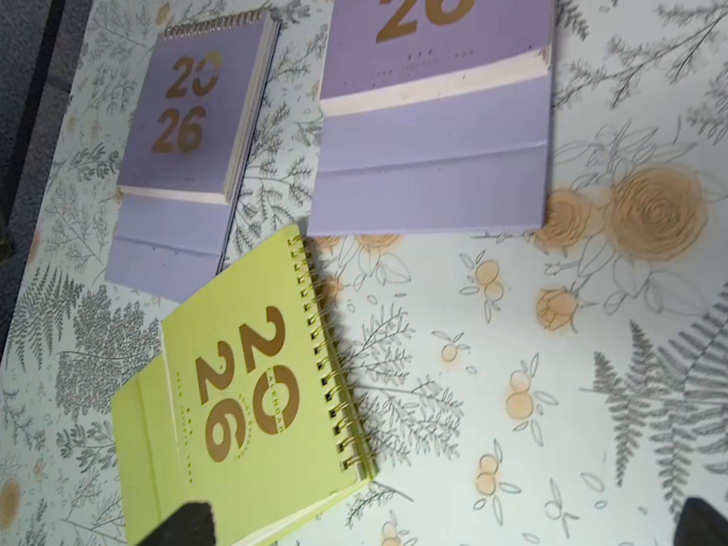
[request] Point (586, 375) closer than 90mm to the lens? Answer yes or no.
[reply] No.
[request] Need depth of point (524, 0) from the camera.
[reply] 225mm.
[request] Report the depth value at point (18, 387).
[reply] 516mm.
[request] How far away from the viewer does point (127, 84) sit?
[reply] 509mm.
